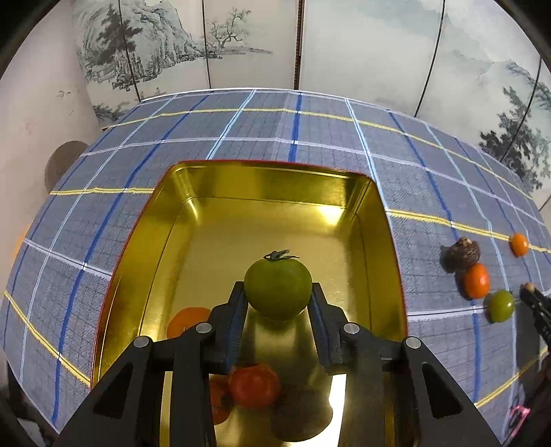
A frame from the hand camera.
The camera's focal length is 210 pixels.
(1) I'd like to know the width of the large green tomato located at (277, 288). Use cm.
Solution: Around 3.6 centimetres across.
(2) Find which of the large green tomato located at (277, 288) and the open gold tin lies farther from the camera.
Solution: My answer is the open gold tin.
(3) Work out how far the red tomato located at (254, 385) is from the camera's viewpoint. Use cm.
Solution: Around 9.4 centimetres.
